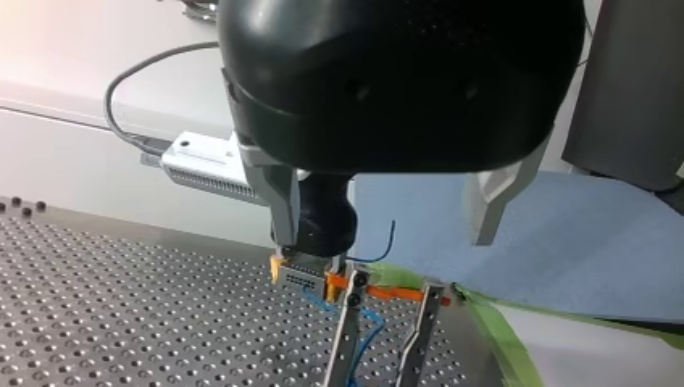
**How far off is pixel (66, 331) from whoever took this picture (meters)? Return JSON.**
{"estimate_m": 0.373}

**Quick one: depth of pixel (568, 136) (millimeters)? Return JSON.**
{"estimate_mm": 1171}

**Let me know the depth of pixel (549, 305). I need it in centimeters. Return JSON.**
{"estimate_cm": 68.7}

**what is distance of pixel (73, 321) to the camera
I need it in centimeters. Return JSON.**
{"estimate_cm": 38.8}

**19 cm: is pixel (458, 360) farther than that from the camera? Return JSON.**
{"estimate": true}

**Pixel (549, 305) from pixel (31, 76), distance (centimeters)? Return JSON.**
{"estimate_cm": 110.8}

